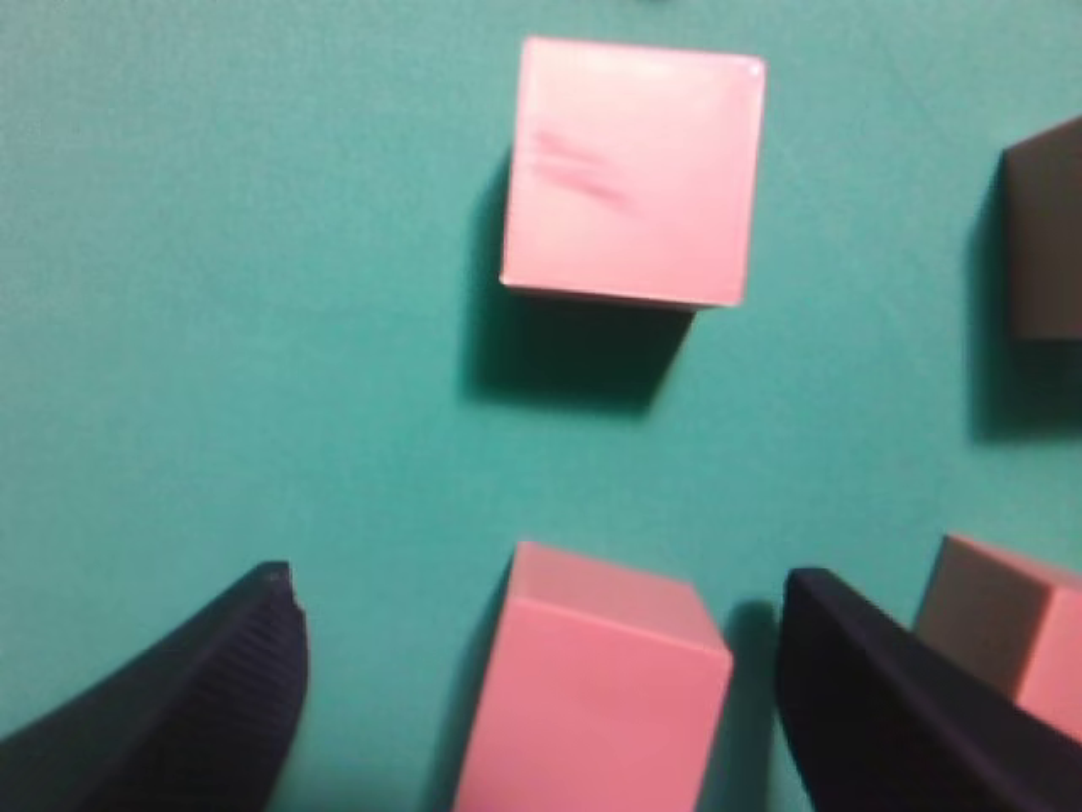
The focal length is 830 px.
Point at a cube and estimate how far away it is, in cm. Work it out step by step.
Pixel: (611, 663)
Edge pixels: (485, 675), (713, 731)
Size in pixels = sqrt((713 - 485)**2 + (731 - 675)**2) = 235 px
Real size ~ 2.9 cm
Distance from the camera = focal length * real size / size in pixels = 830 * 2.9 / 235 = 10.2 cm
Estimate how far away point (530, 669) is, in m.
0.10
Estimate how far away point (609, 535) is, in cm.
13.8
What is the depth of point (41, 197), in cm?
13.6
